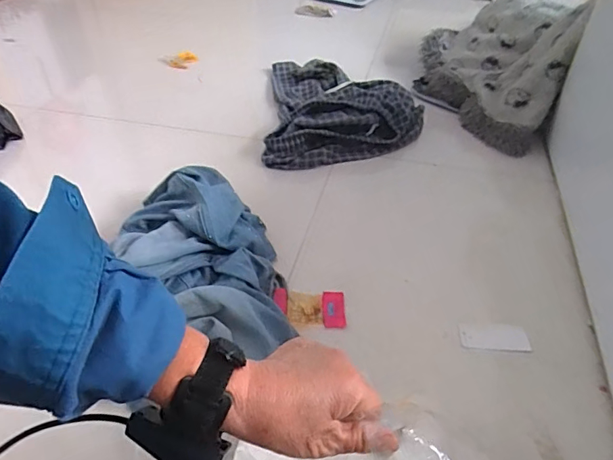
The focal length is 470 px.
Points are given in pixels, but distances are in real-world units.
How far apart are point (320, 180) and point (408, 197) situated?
0.189 meters

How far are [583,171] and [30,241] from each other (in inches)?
42.17

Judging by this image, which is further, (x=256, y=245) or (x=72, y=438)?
(x=256, y=245)

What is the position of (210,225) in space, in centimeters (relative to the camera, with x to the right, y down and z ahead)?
(-15.7, -0.7, 76.3)

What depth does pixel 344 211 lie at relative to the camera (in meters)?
0.943

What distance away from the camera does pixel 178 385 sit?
0.287m

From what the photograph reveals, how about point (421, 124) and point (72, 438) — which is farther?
point (421, 124)

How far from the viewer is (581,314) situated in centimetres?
71.7

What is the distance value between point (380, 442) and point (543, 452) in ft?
1.194

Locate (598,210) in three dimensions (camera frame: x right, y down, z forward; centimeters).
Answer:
(61.0, -4.2, 97.3)

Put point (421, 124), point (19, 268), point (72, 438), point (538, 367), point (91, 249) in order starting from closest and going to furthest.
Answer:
point (19, 268) < point (91, 249) < point (72, 438) < point (538, 367) < point (421, 124)

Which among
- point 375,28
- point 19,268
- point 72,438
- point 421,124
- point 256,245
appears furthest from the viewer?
point 375,28

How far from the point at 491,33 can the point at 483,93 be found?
216 millimetres

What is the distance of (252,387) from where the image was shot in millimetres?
298

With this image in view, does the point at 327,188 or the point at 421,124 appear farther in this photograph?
the point at 421,124

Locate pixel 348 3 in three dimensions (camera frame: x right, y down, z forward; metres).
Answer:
(0.164, -0.894, 1.836)

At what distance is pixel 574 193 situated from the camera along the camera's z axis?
39.80 inches

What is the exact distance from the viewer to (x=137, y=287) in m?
0.299

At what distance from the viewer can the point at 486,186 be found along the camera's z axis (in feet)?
3.200

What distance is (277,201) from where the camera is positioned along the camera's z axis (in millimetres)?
943

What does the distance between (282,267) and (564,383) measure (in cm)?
44.9

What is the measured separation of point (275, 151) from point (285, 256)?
287 mm

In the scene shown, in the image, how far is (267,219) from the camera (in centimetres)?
89.1
